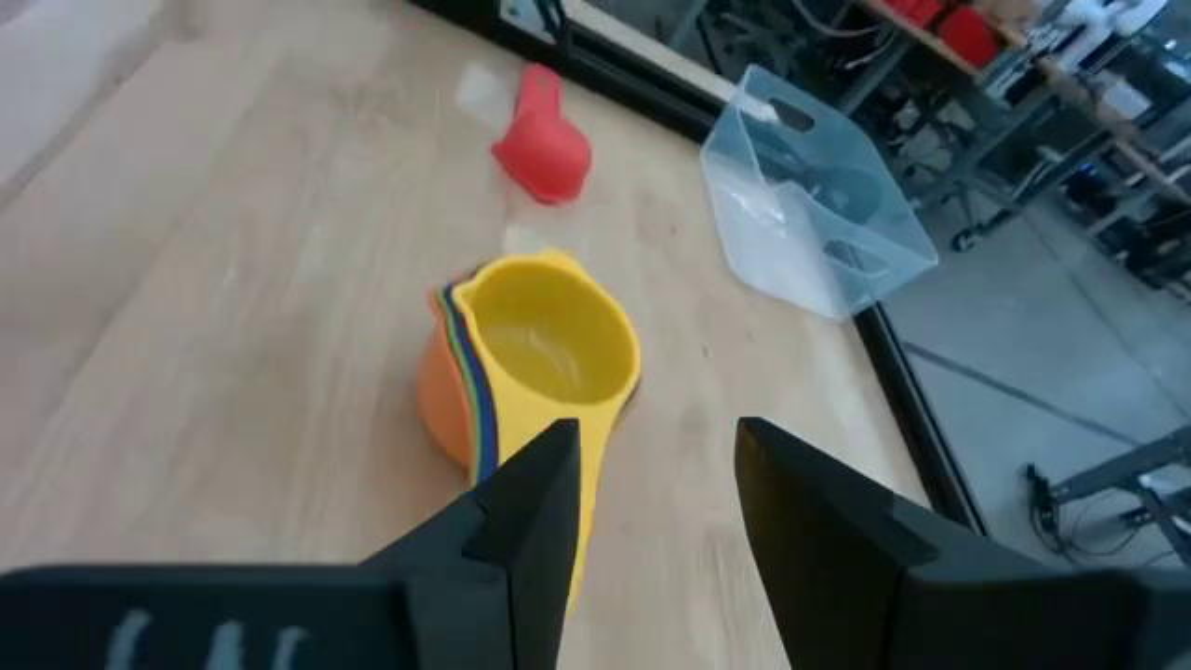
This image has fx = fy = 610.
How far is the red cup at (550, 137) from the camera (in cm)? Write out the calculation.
Actual size: about 5.4 cm
Edge pixels: (510, 121), (591, 154)
Apparent size = sqrt((591 - 510)^2 + (154 - 121)^2) = 87 px
Depth = focal length * actual size / apparent size = 610 * 5.4 / 87 = 37.9 cm
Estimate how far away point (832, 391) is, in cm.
40.1
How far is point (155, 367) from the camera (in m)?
0.203
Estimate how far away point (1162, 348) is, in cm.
398.3
